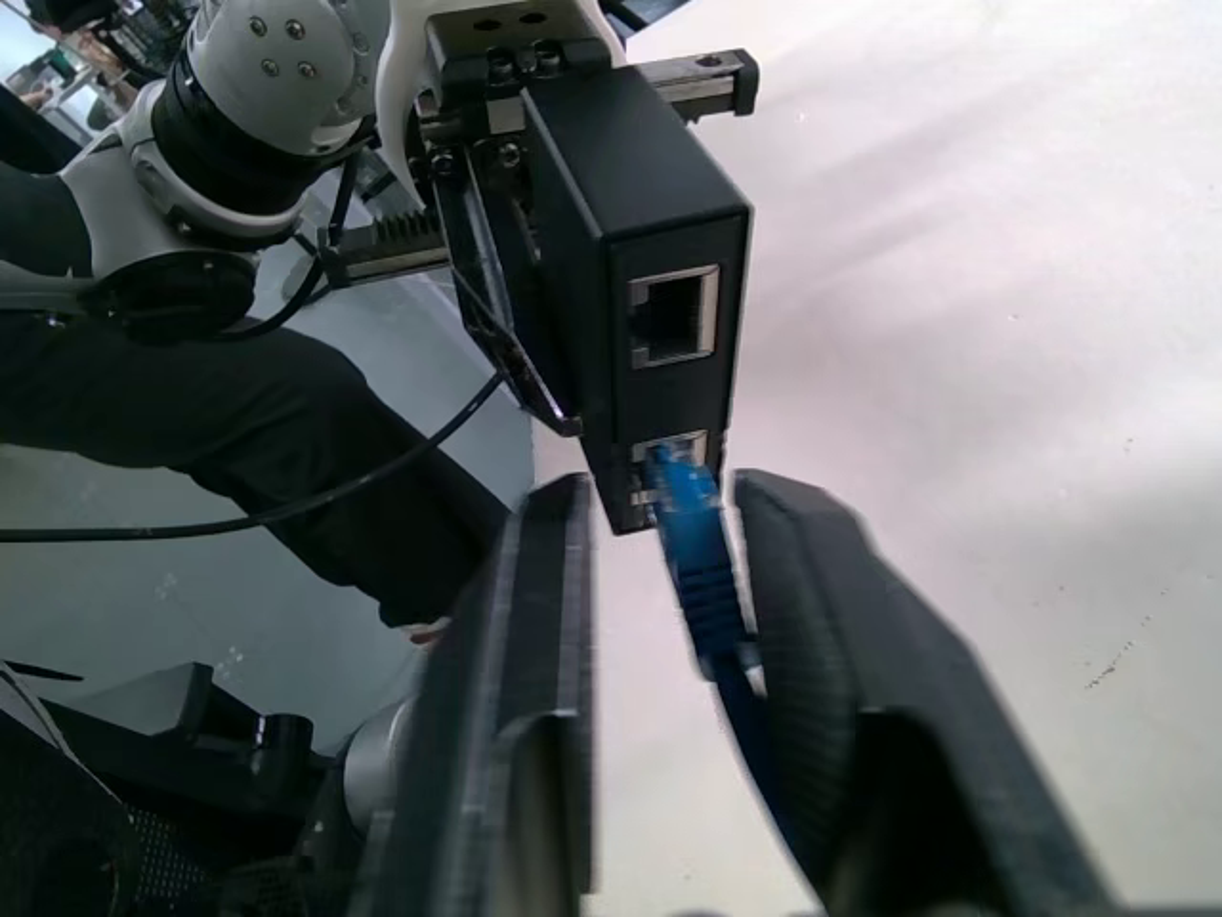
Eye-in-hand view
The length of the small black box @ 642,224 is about 0.054m.
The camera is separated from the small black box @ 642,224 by 0.085m.
